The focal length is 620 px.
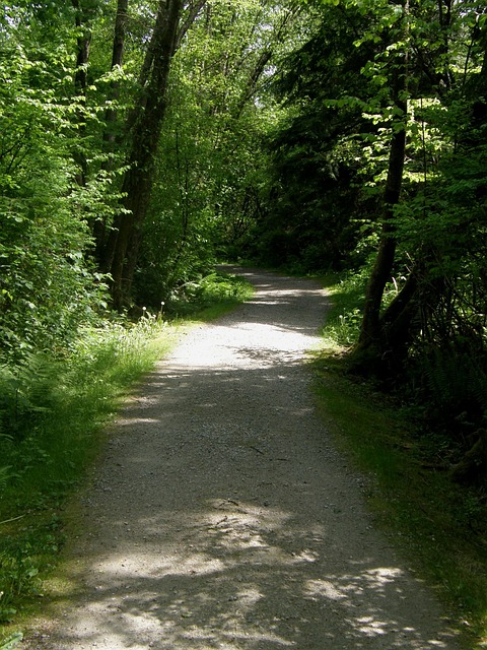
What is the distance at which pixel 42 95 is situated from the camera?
933 centimetres

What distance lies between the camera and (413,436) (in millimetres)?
8312

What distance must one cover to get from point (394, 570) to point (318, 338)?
9.21m

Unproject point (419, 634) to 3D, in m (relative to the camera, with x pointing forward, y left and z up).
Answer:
(3.88, -1.10, -1.92)

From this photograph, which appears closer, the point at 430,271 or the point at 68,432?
the point at 68,432

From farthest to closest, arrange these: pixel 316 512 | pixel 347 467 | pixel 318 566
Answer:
1. pixel 347 467
2. pixel 316 512
3. pixel 318 566

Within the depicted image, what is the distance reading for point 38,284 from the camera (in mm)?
9508

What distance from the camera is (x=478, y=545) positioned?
531cm

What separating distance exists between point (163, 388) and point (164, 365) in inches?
61.5

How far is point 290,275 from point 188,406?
20.3 metres

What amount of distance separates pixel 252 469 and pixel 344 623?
8.32ft

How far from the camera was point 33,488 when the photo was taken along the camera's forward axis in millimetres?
5645

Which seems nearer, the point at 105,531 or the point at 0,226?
the point at 105,531

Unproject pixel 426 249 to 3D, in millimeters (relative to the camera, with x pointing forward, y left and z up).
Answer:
(9406, -2764, 1141)

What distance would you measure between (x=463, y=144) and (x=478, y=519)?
5607 mm

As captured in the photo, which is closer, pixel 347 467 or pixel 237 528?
pixel 237 528

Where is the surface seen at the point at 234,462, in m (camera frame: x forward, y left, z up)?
(6.59, 0.09, -1.45)

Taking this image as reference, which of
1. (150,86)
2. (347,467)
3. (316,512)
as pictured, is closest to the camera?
(316,512)

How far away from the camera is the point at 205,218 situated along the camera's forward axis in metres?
17.3

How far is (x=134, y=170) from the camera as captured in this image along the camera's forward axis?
1413 cm

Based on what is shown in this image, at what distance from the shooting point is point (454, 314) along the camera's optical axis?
957 cm

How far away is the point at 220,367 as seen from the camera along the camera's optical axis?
35.6 ft

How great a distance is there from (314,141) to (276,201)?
38.1ft
